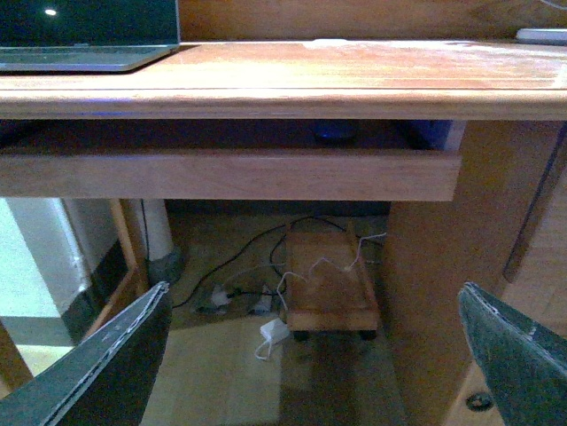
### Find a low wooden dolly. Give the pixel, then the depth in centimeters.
328,275, 102 cm

